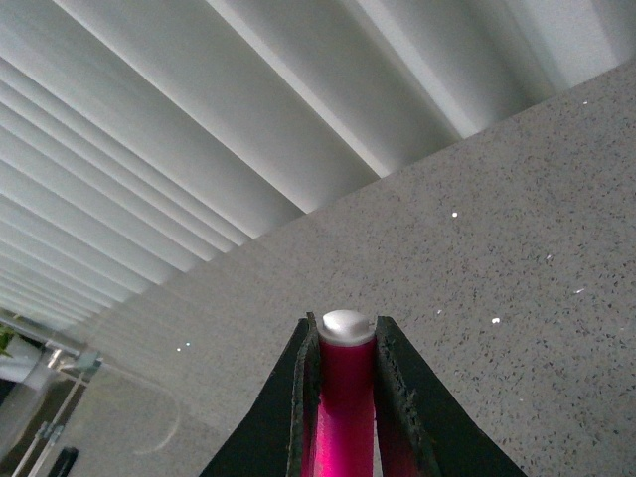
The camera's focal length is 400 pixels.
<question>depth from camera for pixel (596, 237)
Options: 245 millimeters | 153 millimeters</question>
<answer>245 millimeters</answer>
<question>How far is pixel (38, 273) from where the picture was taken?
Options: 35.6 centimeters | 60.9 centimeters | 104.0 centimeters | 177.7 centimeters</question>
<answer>104.0 centimeters</answer>
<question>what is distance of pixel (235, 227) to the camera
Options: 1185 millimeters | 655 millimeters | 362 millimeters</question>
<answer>655 millimeters</answer>
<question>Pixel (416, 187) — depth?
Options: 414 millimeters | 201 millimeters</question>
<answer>414 millimeters</answer>
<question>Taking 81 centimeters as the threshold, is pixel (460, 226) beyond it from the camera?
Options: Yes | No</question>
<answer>No</answer>
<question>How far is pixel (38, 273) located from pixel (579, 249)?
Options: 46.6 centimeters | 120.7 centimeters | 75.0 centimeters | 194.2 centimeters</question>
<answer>120.7 centimeters</answer>
